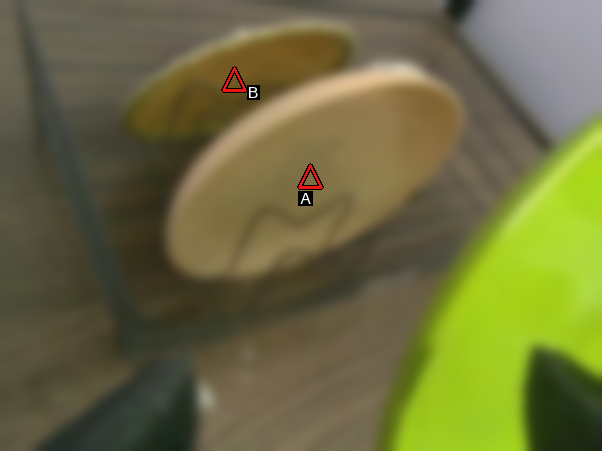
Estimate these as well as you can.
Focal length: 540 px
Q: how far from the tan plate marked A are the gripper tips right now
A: 27.1 cm
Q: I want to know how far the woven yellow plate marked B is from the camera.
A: 37.6 cm
